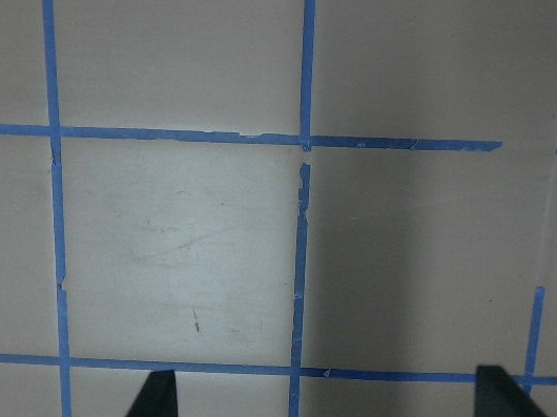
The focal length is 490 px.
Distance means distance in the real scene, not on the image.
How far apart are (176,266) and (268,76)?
0.208 m

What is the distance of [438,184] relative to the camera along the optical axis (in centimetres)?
46.7

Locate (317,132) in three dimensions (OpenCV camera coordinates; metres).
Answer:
(0.038, -0.072, 0.461)

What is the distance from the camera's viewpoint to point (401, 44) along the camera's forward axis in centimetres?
44.3

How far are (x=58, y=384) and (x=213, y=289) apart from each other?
20.0 cm

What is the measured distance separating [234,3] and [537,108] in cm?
29.8

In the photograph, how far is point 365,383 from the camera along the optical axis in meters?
0.511

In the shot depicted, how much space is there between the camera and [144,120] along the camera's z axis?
1.521 ft

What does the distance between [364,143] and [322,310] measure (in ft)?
0.569

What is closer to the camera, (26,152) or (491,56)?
(491,56)

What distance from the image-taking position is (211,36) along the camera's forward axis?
1.465 ft

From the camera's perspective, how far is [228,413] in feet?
1.712

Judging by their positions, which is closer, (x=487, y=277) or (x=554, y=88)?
(x=554, y=88)

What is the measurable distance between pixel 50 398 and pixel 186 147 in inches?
12.15

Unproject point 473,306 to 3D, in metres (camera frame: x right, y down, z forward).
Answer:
(0.197, 0.099, 0.491)

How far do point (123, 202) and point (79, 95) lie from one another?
0.358 ft

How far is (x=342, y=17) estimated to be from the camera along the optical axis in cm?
44.0

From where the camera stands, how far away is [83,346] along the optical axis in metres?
0.511

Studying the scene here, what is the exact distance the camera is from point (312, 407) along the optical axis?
0.517m

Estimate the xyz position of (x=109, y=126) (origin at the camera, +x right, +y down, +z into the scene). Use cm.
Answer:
(-16.1, -7.8, 46.6)
